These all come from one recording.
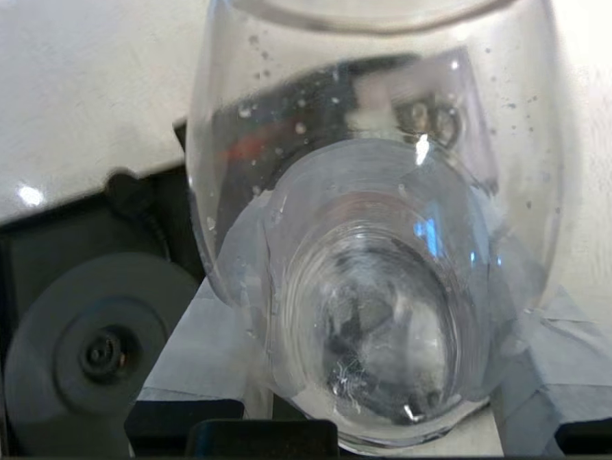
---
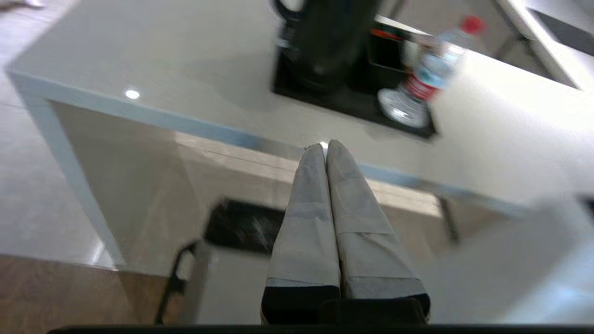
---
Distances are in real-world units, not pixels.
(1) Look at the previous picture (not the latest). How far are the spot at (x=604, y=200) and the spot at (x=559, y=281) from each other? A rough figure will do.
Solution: My estimate is 8 centimeters.
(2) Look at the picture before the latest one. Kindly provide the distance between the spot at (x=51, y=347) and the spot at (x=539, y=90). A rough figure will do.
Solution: I get 44 centimeters.
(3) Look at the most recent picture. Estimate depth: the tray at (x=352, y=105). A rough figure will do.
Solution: 60 centimeters or so.
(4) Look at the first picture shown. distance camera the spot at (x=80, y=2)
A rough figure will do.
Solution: I'd say 47 centimeters.
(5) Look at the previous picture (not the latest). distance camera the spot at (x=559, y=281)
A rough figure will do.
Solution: Estimated at 32 centimeters.
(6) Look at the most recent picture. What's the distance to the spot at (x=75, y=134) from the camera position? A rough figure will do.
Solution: 53 centimeters, roughly.
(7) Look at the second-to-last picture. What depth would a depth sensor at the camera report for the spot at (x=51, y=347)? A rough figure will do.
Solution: I'd say 30 centimeters.
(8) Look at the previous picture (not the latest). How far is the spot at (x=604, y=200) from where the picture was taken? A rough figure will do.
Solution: About 34 centimeters from the camera.
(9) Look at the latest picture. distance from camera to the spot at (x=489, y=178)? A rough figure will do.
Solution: 63 centimeters, roughly.
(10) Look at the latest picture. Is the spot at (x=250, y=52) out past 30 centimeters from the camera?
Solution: Yes
